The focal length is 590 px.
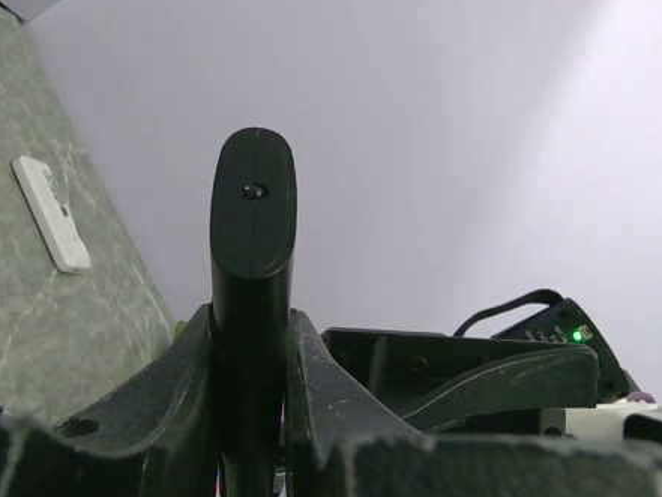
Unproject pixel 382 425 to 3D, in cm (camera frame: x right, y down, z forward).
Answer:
(0.7, 2.4, 7.9)

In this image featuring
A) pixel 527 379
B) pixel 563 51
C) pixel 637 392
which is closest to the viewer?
pixel 527 379

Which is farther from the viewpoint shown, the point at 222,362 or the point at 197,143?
the point at 197,143

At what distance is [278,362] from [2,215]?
1.680ft

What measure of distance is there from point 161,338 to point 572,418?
1.923 ft

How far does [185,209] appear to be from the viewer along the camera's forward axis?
828 mm

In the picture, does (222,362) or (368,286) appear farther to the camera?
(368,286)

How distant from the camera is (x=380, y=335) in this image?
22.9cm

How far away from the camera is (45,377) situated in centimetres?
46.8

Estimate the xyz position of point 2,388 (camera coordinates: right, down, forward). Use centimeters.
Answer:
(-24.2, 10.3, 41.3)

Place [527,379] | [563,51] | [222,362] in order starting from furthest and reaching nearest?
[563,51] → [527,379] → [222,362]

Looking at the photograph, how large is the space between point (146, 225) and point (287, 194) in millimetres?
778

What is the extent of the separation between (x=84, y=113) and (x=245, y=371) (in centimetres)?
83.5

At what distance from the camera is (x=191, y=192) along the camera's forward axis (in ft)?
2.71

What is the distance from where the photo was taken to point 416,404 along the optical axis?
193mm

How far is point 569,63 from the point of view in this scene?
798 mm

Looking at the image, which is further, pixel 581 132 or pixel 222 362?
pixel 581 132

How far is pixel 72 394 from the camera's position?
49.0cm

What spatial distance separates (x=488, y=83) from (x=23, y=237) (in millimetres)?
606

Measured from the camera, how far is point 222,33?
820 millimetres

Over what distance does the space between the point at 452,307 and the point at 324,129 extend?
0.979 feet

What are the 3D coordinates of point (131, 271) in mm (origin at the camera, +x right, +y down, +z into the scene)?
(-257, 29, 737)

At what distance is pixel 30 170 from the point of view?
1.907ft
